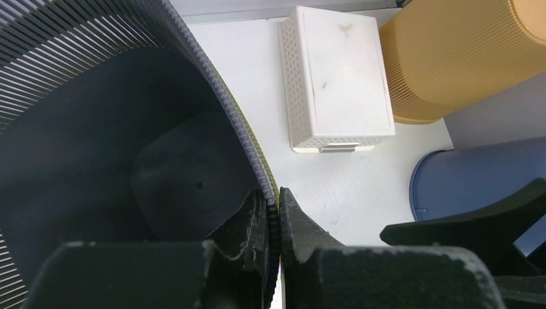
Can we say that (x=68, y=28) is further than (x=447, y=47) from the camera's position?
No

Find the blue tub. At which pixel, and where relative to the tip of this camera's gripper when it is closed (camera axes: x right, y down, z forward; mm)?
[470, 173], offset (382, -4, 405)

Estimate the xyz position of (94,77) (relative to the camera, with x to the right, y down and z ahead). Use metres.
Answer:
(-0.136, -0.066, 0.206)

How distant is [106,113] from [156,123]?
1.49 inches

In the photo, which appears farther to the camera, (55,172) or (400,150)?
(400,150)

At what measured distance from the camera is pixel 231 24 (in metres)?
0.587

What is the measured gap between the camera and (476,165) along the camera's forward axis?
553mm

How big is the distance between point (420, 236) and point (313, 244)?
18.6 centimetres

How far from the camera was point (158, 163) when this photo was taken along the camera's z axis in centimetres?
24.2

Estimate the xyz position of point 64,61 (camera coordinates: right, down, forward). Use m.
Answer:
(-0.147, -0.073, 0.193)

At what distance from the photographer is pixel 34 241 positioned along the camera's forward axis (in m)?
0.207

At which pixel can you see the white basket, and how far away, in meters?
(338,71), 0.548 meters

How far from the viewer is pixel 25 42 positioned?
0.176 metres

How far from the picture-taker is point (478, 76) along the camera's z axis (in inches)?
19.39

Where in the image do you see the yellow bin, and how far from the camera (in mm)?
[458, 58], 480 mm

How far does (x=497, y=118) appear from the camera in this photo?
26.18 inches

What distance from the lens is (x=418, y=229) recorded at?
0.228 meters

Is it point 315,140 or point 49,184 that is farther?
point 315,140

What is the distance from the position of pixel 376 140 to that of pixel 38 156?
0.537 meters
